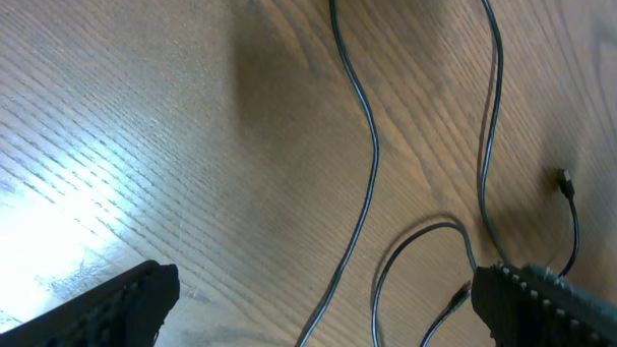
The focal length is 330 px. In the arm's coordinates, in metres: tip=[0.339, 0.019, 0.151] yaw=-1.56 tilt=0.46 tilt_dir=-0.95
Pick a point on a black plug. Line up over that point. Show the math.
Black plug: pixel (563, 178)
Spot straight below the gripper: (243, 170)
Error right in the image: about 0.341 m
Error up in the image: about -0.032 m
Image right, in the arm's axes = (cos(yaw), sin(yaw)) = (cos(-1.56), sin(-1.56)) = (0.011, -1.000)
Image up, in the arm's axes = (-sin(yaw), cos(yaw)) = (1.000, 0.011)
Move = error right * image right + error up * image up = 0.341 * (0.011, -1.000) + (-0.032) * (1.000, 0.011) = (-0.028, -0.341) m
New position = tip + move = (0.339, 0.019) + (-0.028, -0.341) = (0.311, -0.322) m
Length of the move = sqrt((-0.028)^2 + (-0.341)^2) = 0.342 m
Lined up before the move (within 0.02 m)? 0.342 >= 0.02, so no
